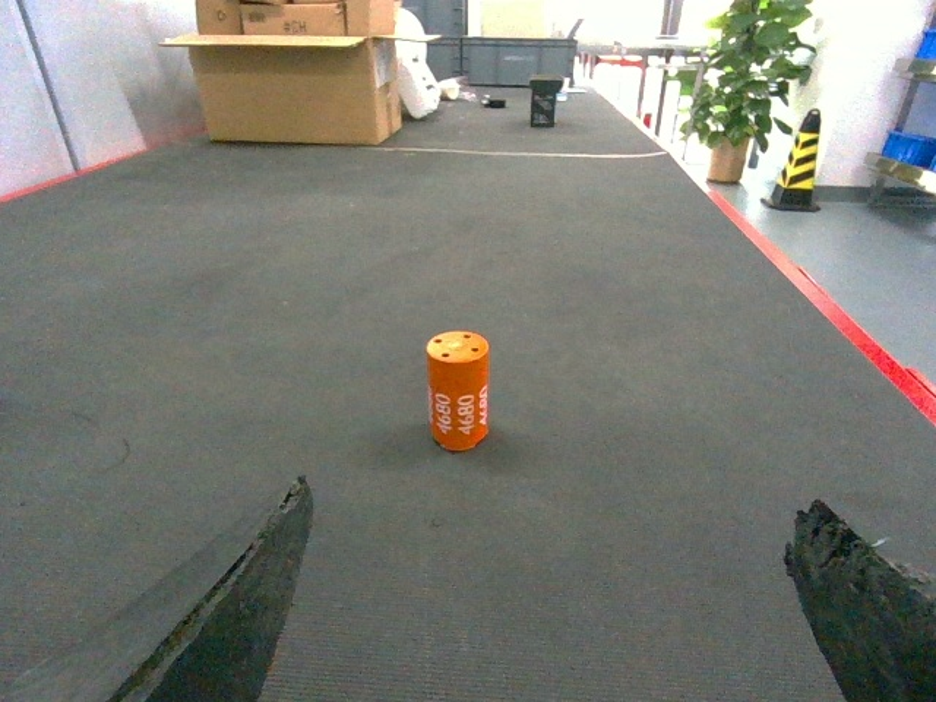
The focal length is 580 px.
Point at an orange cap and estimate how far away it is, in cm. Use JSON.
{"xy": [457, 354], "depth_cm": 41.2}
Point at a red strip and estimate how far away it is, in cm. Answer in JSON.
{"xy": [911, 380], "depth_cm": 52.5}
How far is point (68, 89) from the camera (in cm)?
122.0
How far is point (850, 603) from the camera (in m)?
0.08
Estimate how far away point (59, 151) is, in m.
1.20
